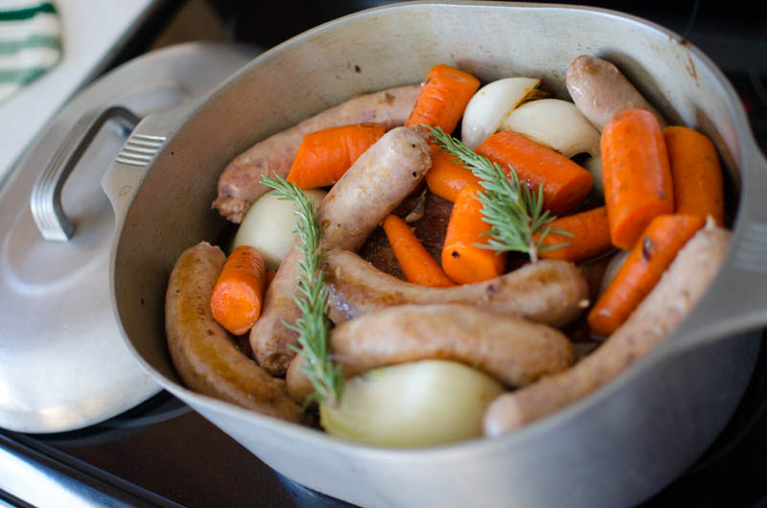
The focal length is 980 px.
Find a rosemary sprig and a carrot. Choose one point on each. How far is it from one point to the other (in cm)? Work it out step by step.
Rosemary sprig: pixel (311, 299), depth: about 48.0 cm
Carrot: pixel (635, 174), depth: about 46.8 cm
Difference in the image plane: about 16.6 cm
Depth difference = 48.0 - 46.8 = 1.2 cm
Straight-line distance = sqrt(difference in the image plane^2 + depth difference^2) = sqrt(16.6^2 + 1.2^2) = 16.6 cm
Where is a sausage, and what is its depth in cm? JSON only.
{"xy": [448, 341], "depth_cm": 43.4}
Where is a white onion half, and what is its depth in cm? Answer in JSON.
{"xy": [411, 404], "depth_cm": 42.5}
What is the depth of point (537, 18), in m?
0.550
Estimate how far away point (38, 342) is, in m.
0.581
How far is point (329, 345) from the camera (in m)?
0.456
